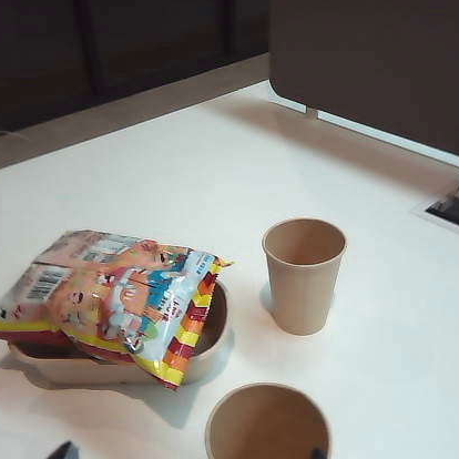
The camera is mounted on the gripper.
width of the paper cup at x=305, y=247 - 5.8 cm
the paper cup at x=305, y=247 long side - 10.9 cm
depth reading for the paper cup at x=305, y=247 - 47.9 cm
